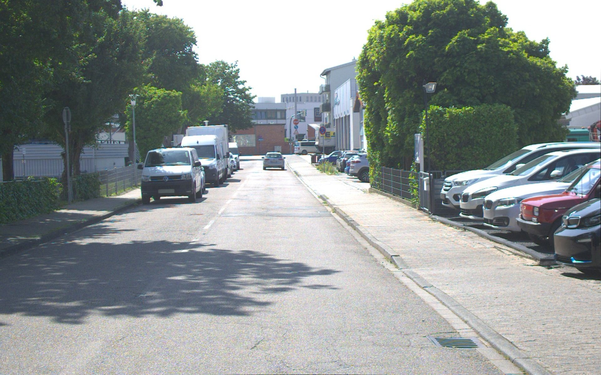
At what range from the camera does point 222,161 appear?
5273 cm

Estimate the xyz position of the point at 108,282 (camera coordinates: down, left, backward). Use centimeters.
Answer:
(129, 249, -1407)

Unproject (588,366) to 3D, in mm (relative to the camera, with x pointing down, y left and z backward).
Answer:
(1381, -2210, -8159)

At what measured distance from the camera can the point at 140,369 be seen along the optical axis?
8.06 metres

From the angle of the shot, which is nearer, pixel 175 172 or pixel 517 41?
pixel 517 41

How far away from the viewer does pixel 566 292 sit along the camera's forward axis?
1227 centimetres

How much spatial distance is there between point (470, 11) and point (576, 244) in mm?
18509

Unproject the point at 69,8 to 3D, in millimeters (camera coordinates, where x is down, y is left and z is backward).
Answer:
(-3515, 4610, -21623)

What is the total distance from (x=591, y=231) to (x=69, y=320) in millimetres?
6723

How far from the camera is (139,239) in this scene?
70.1ft

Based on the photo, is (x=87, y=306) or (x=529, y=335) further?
(x=87, y=306)

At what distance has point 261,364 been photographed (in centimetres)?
828

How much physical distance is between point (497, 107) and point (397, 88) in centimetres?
507

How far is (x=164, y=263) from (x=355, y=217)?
11.2 meters

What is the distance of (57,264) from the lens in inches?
672

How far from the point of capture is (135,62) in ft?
125

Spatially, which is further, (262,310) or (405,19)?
(405,19)

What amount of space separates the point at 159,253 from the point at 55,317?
726 centimetres

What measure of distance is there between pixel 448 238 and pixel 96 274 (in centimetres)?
760

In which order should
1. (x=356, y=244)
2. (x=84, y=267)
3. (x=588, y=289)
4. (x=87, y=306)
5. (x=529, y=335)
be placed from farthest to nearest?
1. (x=356, y=244)
2. (x=84, y=267)
3. (x=588, y=289)
4. (x=87, y=306)
5. (x=529, y=335)

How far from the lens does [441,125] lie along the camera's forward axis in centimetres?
2872

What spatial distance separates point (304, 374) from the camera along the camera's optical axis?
7960 millimetres

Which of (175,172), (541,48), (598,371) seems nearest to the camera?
(598,371)
